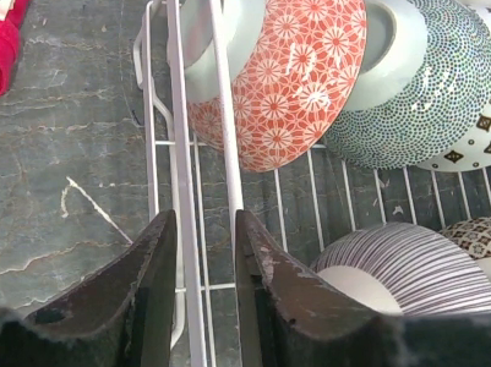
range to the blue mosaic bowl located at x=426, y=87 from gripper tips:
16 centimetres.
